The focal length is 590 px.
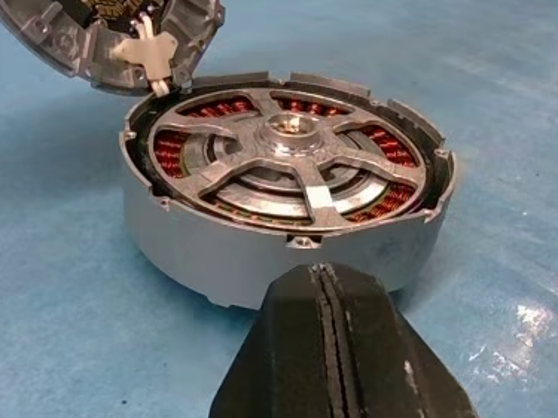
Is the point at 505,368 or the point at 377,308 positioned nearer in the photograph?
the point at 377,308

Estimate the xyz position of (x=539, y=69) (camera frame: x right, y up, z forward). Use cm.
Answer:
(14.6, 7.9, 32.8)

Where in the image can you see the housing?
(289, 216)

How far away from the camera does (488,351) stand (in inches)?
6.12

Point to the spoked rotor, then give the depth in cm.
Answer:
(289, 149), 16.2 cm

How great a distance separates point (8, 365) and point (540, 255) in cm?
16.2

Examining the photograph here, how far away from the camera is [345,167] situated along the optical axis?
0.164 m

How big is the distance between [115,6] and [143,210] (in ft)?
0.245

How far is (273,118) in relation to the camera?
0.168 m

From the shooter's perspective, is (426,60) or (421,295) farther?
(426,60)

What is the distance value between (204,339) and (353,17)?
0.903 feet

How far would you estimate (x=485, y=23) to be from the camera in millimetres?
384

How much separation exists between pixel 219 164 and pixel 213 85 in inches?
2.02

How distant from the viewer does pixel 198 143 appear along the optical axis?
0.169 m

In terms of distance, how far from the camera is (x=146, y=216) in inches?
5.65

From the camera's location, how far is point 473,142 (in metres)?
0.250

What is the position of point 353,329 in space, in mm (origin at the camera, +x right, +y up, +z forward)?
(10, -16, 76)

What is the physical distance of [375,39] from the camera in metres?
0.340

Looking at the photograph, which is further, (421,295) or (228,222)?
(421,295)
